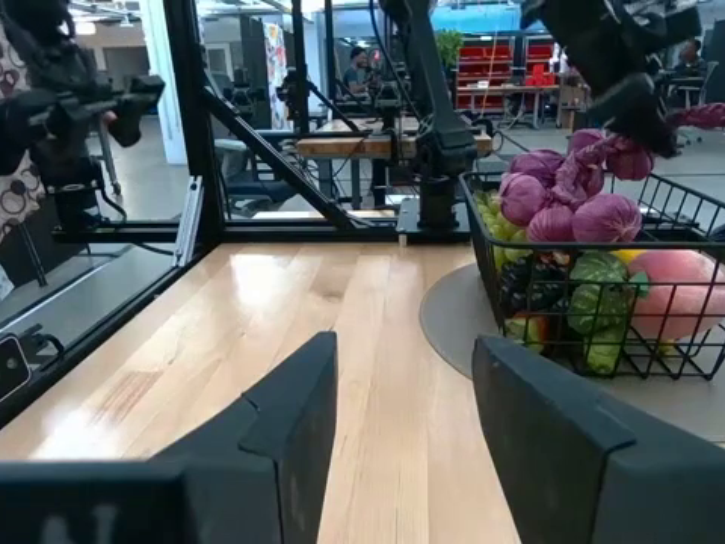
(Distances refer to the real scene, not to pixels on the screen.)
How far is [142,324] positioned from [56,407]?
14.7 cm

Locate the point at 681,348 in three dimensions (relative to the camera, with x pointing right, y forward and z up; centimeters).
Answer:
(28.7, 43.5, -6.9)

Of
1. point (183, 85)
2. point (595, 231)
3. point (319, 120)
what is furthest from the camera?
point (319, 120)

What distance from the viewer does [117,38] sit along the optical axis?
471.1cm

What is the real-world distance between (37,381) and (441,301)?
39.5 cm

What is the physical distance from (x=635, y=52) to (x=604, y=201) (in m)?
0.162

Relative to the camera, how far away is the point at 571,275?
41.0cm

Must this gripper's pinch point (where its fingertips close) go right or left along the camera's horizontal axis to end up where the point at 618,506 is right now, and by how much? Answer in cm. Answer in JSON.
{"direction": "right", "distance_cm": 1.9}

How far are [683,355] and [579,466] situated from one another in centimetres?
43.6

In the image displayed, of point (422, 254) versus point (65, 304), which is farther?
point (422, 254)

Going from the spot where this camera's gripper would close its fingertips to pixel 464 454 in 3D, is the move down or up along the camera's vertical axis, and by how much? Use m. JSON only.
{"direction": "down", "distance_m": 0.104}

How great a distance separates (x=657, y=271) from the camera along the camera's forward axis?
402mm

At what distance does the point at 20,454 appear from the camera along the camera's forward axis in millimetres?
346

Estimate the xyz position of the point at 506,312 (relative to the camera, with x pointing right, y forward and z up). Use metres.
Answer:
(0.132, 0.447, -0.036)

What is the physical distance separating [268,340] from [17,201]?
92.93 inches

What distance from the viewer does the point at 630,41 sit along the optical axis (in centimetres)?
45.6

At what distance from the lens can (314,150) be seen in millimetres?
1985

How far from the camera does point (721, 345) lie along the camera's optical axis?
40.8 centimetres

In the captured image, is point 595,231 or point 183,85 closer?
point 595,231

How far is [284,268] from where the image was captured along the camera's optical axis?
0.679 m

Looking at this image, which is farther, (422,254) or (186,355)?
(422,254)

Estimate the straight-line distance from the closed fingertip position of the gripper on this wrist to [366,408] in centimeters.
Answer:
28.5

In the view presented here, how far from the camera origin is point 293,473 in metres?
0.067

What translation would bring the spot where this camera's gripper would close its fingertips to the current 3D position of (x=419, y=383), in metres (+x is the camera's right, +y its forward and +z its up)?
(0.035, 0.301, -0.074)

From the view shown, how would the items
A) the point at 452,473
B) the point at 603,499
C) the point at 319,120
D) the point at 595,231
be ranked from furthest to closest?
the point at 319,120, the point at 595,231, the point at 452,473, the point at 603,499

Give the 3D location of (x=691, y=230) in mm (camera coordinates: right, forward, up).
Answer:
(478, 704, 60)

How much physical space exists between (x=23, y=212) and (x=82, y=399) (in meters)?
2.382
